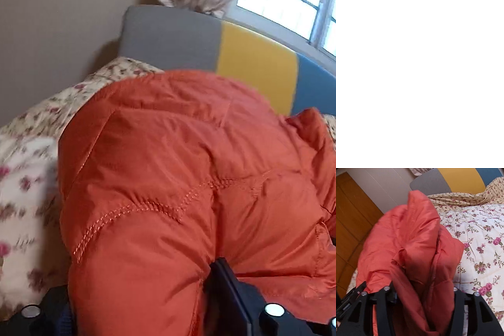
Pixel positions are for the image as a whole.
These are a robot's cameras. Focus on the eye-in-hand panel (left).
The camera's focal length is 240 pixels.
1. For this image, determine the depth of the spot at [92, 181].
0.113 meters
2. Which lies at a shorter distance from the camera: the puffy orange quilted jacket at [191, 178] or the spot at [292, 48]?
the puffy orange quilted jacket at [191, 178]
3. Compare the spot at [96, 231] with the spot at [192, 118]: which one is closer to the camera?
the spot at [96, 231]
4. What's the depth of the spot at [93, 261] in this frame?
0.085 meters
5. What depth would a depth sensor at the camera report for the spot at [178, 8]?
0.838 meters
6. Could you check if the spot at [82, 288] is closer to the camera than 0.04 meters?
no
